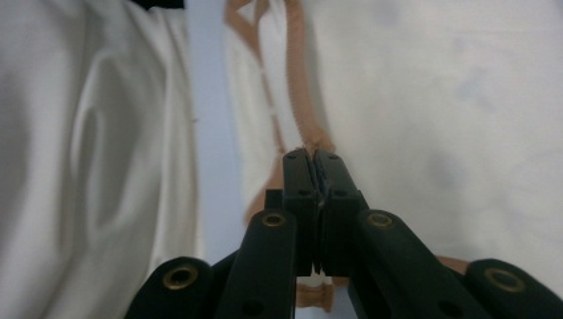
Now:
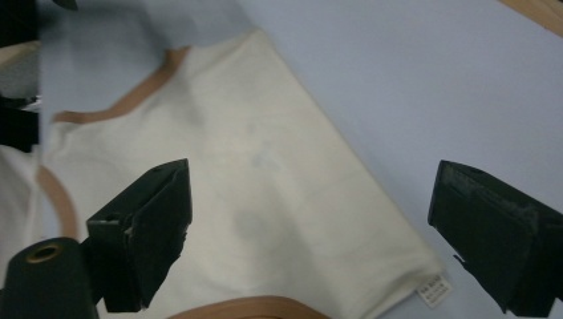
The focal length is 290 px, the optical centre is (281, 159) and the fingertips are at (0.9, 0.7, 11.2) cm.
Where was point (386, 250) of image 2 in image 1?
out of view
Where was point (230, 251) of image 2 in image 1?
[422, 198]
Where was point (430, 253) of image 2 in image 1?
out of view
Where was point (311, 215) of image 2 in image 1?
[532, 180]
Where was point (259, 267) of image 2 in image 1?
[457, 226]
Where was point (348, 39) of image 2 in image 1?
out of view
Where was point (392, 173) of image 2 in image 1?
out of view
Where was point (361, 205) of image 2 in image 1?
out of view
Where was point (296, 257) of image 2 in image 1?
[506, 226]
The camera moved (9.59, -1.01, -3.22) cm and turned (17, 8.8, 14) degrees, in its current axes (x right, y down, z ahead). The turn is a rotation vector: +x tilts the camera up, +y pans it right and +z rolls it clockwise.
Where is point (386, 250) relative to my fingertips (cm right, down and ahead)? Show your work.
Match in image 1: out of view, so can't triangulate
Depth by eye ≈ 18.7 cm
Right of the camera = (x − centre x) × depth ÷ focal length = (386 − 281) × 18.7 ÷ 290 = 6.8 cm
Down from the camera = (y − centre y) × depth ÷ focal length = (250 − 159) × 18.7 ÷ 290 = 5.9 cm
From the fingertips = (right, down, depth) − fingertips = (6.8, 5.9, 18.7) − (0.9, 0.7, 11.2) = (5.9, 5.2, 7.5) cm
Is that point where the fingertips would close? no
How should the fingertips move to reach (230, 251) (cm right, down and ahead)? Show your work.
Match in image 1: (422, 198)
Lens distortion: small
With the camera's turn undone = (422, 198) rotated by (-17, -8.8, -14) degrees = (394, 254)
Disparity in x = 394 − 230 = 164 px
Pixels from centre = 394 − 281 = 113 px
Depth = (focal length × move right − pixels from centre × move ahead) ÷ disparity = (290 × 9.59 − 113 × (-3.22)) ÷ 164 = (2781.1 − (-363.86)) ÷ 164 = 3144.96 ÷ 164 = 19.2 cm
Right of the camera = (x − centre x) × depth ÷ focal length = (230 − 281) × 19.2 ÷ 290 = -3.4 cm
Down from the camera = (y − centre y) × depth ÷ focal length = (251 − 159) × 19.2 ÷ 290 = 6.1 cm
From the fingertips = (right, down, depth) − fingertips = (-3.4, 6.1, 19.2) − (0.9, 0.7, 11.2) = (-4.3, 5.4, 8.0) cm
Is that point where the fingertips would close? no
